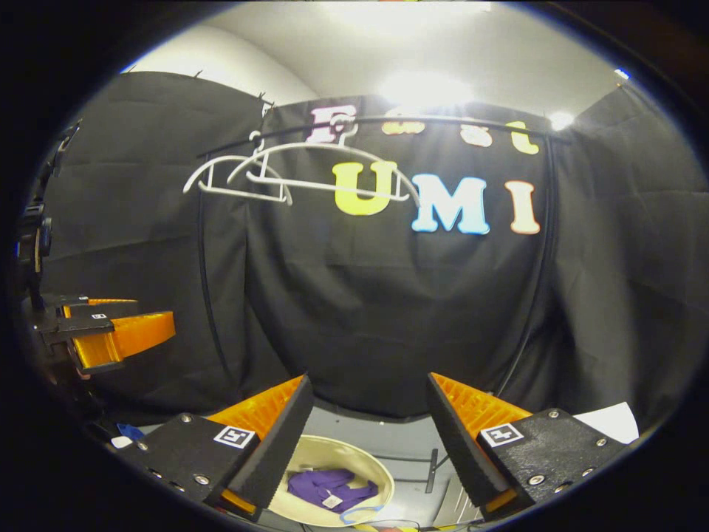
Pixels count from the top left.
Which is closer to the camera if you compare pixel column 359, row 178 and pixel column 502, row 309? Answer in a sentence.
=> The closer one is pixel column 502, row 309.
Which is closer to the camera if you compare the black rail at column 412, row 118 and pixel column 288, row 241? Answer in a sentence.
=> The closer one is the black rail at column 412, row 118.
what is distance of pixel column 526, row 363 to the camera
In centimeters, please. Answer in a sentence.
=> It's about 91 cm away.
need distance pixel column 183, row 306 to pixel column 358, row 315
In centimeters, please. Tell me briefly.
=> Best guess: 79 cm.
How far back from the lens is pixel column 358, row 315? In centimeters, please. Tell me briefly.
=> About 101 cm.
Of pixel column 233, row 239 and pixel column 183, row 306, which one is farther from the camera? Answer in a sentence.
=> The more distant is pixel column 233, row 239.
